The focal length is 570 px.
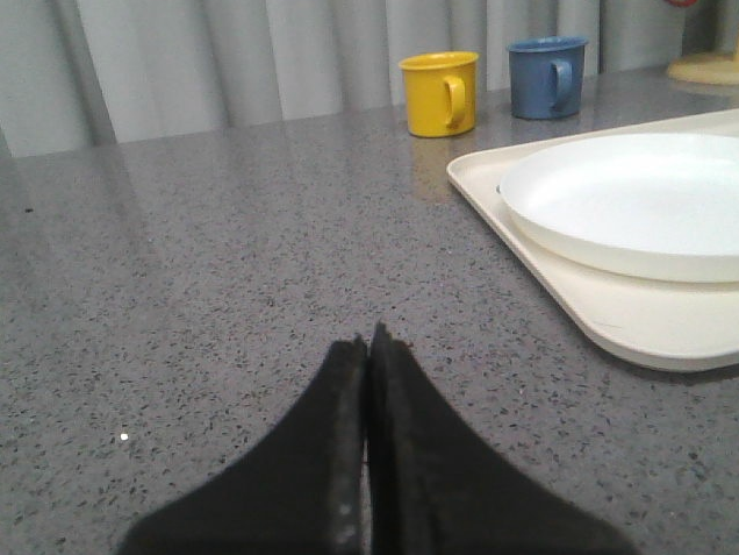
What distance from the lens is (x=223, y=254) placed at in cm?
36.4

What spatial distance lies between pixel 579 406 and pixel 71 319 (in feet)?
0.851

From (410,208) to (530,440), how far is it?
0.223 meters

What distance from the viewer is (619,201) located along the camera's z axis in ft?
1.171

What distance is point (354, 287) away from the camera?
0.305m

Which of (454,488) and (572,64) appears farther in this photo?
(572,64)

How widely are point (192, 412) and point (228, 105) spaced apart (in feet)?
1.776

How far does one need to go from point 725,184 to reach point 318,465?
37.7 centimetres

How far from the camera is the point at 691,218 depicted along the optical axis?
32.6 cm

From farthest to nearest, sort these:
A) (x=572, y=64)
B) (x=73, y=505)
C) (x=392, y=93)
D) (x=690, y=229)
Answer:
(x=392, y=93), (x=572, y=64), (x=690, y=229), (x=73, y=505)

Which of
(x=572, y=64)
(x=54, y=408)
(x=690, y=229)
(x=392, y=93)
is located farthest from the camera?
(x=392, y=93)

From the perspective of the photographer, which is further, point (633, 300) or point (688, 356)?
point (633, 300)

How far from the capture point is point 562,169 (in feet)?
1.310

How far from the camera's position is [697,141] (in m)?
0.387

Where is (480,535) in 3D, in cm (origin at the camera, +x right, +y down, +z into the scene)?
(1.1, 2.6, 5.9)

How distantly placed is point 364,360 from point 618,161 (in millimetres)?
353

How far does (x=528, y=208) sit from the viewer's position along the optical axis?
0.361 m

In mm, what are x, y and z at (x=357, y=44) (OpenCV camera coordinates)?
(-15, -282, 681)

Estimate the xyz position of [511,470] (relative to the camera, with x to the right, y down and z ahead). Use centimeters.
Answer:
(1.8, 2.4, 7.4)

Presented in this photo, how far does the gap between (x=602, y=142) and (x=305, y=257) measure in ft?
0.759

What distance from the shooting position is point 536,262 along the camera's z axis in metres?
0.279

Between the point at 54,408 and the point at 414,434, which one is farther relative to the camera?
the point at 54,408

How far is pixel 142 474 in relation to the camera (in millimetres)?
206
